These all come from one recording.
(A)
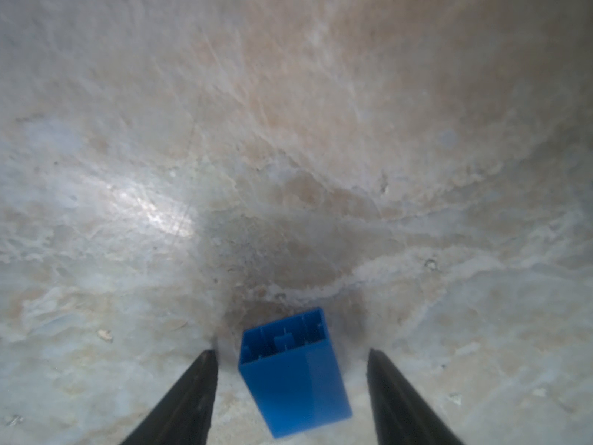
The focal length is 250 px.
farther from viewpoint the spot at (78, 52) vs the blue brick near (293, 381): The blue brick near (293, 381)
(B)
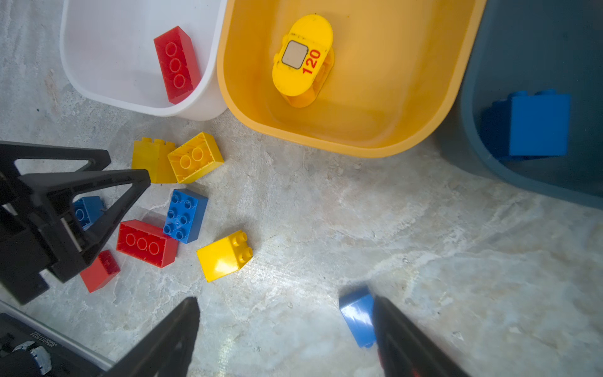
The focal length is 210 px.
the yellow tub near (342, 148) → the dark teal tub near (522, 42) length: 174 mm
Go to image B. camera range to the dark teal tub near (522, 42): 169 mm
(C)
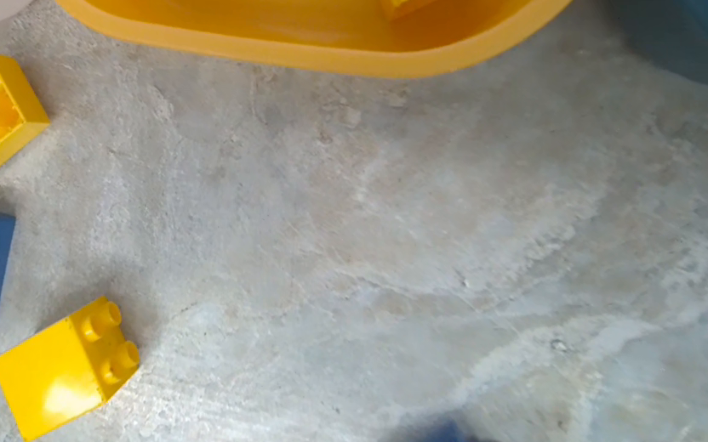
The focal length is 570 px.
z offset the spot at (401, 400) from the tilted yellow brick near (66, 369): 33 mm
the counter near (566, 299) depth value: 221 mm
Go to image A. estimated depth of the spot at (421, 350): 106 mm
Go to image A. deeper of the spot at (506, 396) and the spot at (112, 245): The spot at (506, 396)
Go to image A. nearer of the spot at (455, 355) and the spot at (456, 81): The spot at (456, 81)
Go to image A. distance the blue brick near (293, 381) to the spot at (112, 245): 72 mm
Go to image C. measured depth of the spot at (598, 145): 215 mm
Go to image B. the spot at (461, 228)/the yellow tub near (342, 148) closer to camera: The yellow tub near (342, 148)
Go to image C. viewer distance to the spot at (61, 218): 219 mm
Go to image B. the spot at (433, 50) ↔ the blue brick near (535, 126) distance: 84 mm
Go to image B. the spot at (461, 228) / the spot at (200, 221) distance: 256 mm
